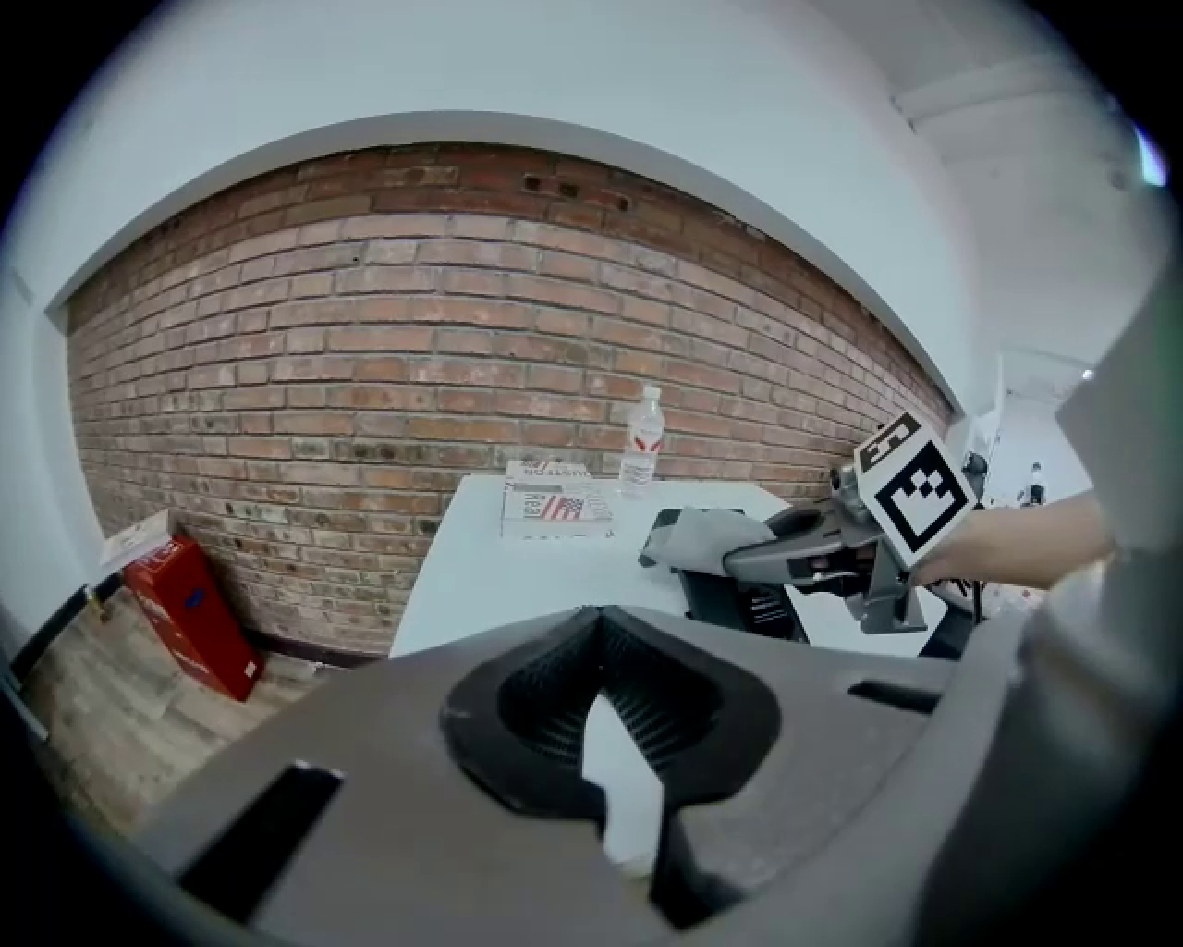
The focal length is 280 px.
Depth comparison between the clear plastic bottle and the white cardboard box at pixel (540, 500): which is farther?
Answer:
clear plastic bottle
